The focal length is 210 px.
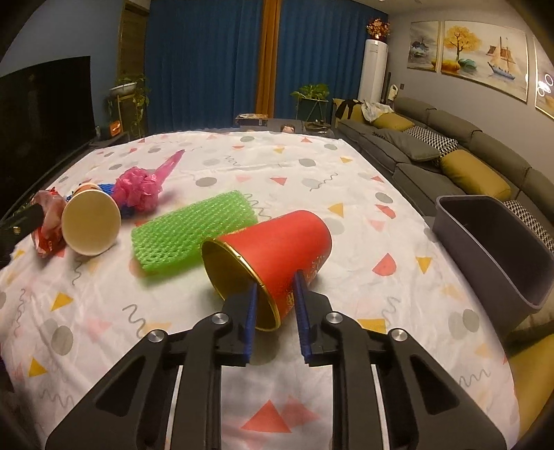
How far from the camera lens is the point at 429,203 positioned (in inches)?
40.08

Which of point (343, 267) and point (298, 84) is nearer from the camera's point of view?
point (343, 267)

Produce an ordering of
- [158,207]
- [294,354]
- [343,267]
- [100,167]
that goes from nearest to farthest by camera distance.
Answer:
[294,354]
[343,267]
[158,207]
[100,167]

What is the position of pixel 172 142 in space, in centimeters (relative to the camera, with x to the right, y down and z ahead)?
(-25.6, -20.6, 45.5)

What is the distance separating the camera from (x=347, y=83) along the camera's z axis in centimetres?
263.6

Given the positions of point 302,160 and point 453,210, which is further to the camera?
point 302,160

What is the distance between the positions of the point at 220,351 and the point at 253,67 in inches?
129.48

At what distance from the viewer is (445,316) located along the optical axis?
0.149 metres

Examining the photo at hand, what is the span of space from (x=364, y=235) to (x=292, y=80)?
10.397 feet

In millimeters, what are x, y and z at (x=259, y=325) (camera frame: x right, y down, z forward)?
(-11, 63, 127)

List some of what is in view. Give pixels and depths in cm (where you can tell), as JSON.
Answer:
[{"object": "red paper cup", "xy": [277, 249], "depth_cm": 12.7}, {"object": "green foam net", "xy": [194, 232]}, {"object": "grey bin", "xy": [502, 249]}, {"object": "sofa", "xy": [424, 180], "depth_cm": 113.1}, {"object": "patterned tablecloth", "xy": [242, 166], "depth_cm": 35.1}]

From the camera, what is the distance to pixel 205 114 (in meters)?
2.750

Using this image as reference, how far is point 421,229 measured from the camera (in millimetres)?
258

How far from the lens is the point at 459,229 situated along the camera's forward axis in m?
0.194

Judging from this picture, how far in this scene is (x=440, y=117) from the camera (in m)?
1.486

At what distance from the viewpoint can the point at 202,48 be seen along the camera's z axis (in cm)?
209.5

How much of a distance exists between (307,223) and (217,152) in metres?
0.316

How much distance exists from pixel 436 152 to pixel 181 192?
1.895 metres
